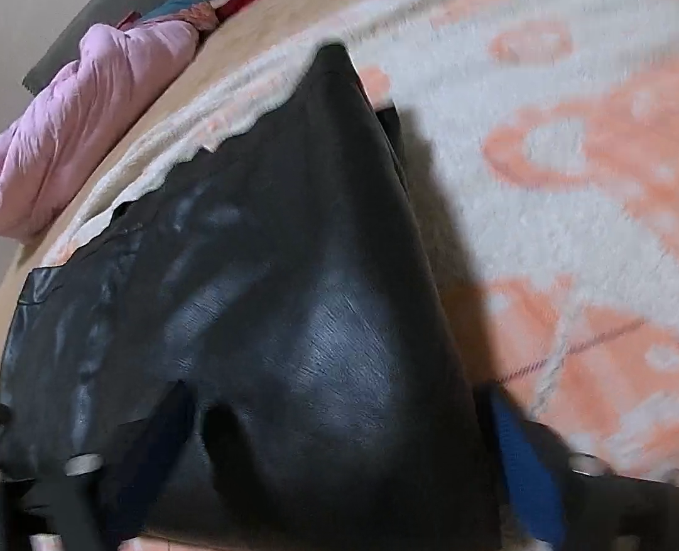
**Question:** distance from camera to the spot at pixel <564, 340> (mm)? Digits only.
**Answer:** 108

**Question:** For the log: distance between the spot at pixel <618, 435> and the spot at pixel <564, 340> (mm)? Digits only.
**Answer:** 37

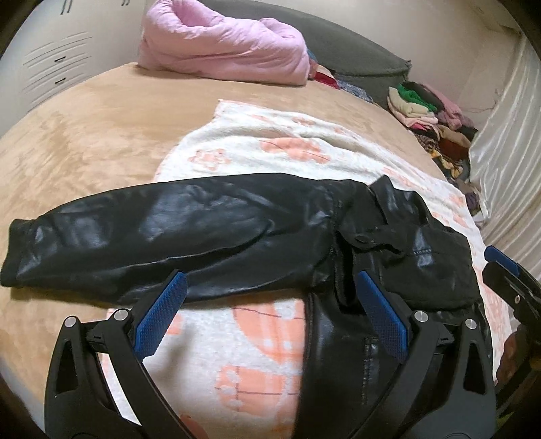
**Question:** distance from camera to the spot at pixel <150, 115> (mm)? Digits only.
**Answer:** 390

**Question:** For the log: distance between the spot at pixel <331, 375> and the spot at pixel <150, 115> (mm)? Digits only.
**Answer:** 570

